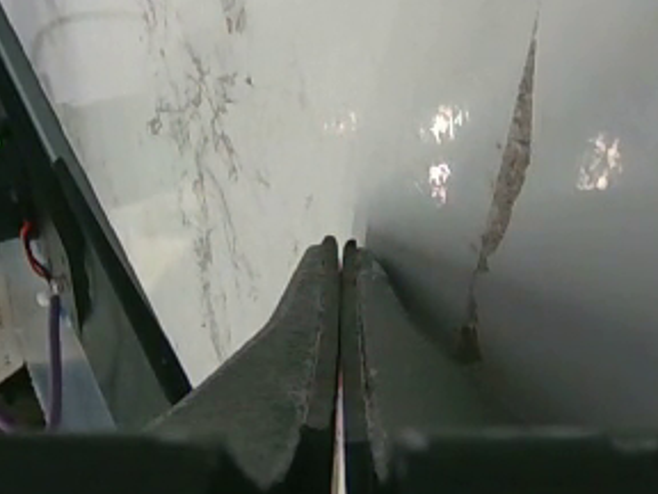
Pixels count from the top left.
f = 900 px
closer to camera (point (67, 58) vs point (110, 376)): Point (67, 58).
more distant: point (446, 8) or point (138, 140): Point (138, 140).
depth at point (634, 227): 3.6 in.
